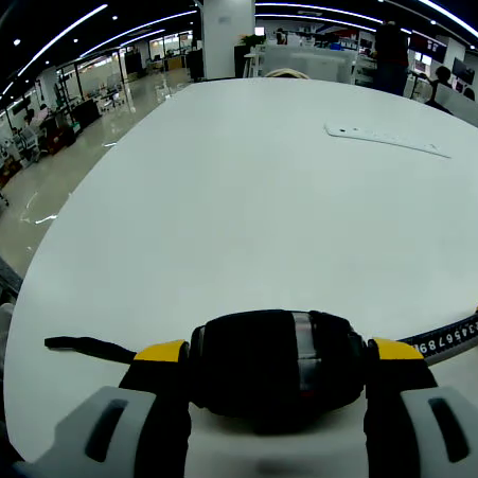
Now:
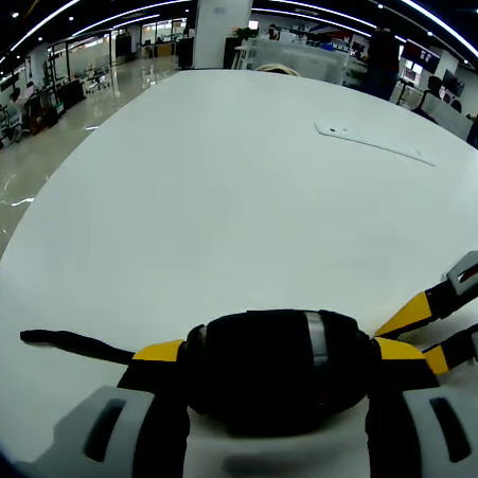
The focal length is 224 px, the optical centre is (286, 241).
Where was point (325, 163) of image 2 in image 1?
[336, 164]
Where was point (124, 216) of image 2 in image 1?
[142, 229]
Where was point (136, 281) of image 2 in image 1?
[154, 288]
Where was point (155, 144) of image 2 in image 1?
[169, 158]
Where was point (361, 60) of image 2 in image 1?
[371, 57]
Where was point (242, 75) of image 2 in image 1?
[250, 83]
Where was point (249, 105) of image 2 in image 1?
[259, 113]
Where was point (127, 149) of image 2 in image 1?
[143, 165]
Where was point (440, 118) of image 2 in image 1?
[454, 108]
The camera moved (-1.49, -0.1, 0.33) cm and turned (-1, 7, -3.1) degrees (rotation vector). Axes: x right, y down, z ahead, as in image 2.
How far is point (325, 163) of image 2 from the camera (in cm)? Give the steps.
Match in image 1: (336, 164)
Lens distortion: too large to triangulate
Depth: about 29.8 cm
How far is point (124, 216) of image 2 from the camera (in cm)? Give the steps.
Match in image 1: (142, 229)
Lens distortion: too large to triangulate
Depth: about 18.1 cm
